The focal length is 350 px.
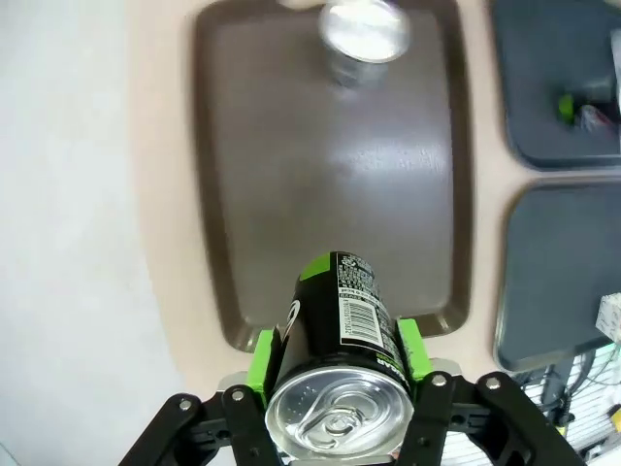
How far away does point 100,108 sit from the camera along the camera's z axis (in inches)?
13.80

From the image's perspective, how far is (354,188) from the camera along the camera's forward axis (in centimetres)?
36.3

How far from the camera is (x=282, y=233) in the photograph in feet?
1.245

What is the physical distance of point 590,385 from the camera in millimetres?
603

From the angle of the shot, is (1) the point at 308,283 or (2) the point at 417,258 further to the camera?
(2) the point at 417,258

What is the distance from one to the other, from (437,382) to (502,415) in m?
0.025

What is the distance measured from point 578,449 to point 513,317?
0.795 m

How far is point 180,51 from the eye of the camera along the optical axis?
1.086 ft

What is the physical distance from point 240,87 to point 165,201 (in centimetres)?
15.2

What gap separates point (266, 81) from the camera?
1.107 feet

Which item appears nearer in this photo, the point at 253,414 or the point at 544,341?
the point at 253,414

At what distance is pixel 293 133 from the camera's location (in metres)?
0.351

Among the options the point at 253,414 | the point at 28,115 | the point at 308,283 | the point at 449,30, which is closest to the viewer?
the point at 253,414

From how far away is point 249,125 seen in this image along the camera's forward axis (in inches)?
13.79

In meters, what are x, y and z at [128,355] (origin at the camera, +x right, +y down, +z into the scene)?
(-0.264, 0.171, 0.444)

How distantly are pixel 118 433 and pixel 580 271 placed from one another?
0.790 metres

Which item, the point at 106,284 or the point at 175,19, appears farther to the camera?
the point at 106,284

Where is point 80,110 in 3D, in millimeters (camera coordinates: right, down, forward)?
(-286, -159, 351)

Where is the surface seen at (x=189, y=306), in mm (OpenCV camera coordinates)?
(-149, 84, 413)

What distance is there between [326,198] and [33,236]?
425mm

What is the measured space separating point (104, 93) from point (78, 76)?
0.054 meters

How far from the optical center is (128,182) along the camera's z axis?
0.374 meters

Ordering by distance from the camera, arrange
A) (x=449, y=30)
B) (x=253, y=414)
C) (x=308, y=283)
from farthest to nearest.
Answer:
(x=449, y=30) > (x=308, y=283) > (x=253, y=414)
